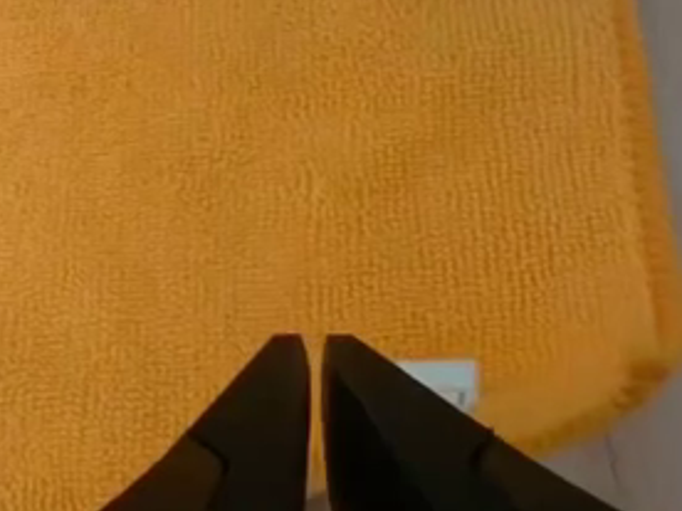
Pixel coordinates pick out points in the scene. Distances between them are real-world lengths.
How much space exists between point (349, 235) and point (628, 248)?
51 mm

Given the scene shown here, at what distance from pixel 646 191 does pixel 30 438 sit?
127 millimetres

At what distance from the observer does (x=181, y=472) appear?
66mm

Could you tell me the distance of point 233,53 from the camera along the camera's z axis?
0.546ft

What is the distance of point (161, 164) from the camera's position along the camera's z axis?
16.2 centimetres

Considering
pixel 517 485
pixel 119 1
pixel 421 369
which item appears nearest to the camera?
pixel 517 485

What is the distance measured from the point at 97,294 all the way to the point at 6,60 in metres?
0.058

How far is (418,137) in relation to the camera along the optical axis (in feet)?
0.524

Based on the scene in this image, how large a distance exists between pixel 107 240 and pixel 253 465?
0.102 meters

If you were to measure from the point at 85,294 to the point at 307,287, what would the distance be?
4.5 cm

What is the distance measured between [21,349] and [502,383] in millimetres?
93

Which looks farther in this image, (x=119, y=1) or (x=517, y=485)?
(x=119, y=1)

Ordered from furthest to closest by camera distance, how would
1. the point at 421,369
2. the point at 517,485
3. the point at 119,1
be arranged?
1. the point at 119,1
2. the point at 421,369
3. the point at 517,485

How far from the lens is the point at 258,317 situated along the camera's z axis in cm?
15.2

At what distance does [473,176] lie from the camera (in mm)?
157

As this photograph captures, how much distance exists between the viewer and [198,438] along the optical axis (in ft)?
0.240

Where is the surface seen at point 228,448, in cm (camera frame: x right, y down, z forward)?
(-1.0, 1.7, 7.1)

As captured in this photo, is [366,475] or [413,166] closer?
[366,475]

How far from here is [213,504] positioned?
0.062 m

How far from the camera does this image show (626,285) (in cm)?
15.1

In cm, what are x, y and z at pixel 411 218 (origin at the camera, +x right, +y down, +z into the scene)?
(1.3, -0.7, 15.5)

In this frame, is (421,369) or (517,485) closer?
(517,485)

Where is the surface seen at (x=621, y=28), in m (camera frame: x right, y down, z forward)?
(0.057, -0.047, 0.170)
